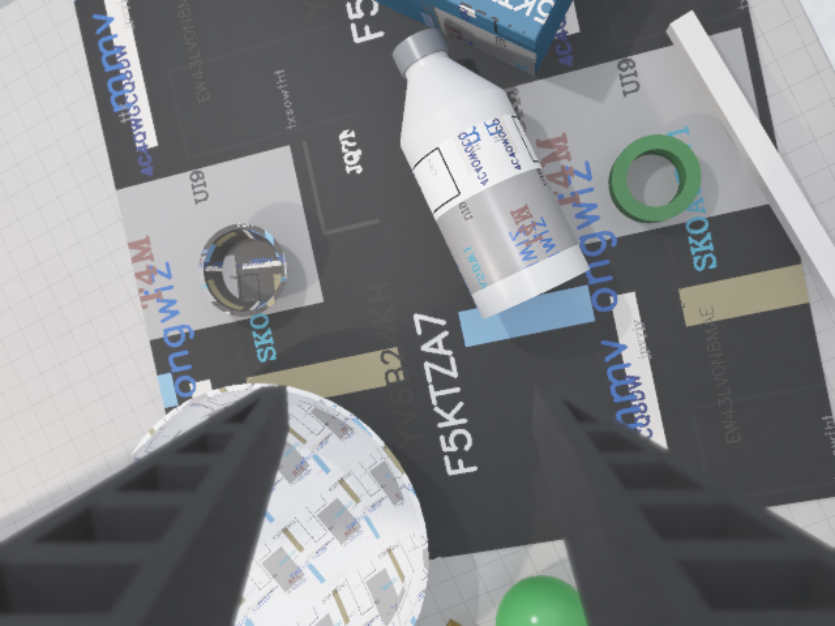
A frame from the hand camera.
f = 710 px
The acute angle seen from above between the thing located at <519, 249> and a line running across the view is 64 degrees.
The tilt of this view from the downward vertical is 10 degrees.
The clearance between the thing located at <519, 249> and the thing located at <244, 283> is 9.3 centimeters.
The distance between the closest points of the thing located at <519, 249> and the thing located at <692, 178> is 3.2 centimeters.
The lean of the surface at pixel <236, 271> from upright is 90 degrees.
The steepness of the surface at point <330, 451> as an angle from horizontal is 34 degrees.
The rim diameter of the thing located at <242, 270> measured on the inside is 5.1 centimeters.
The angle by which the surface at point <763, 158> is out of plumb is 90 degrees.
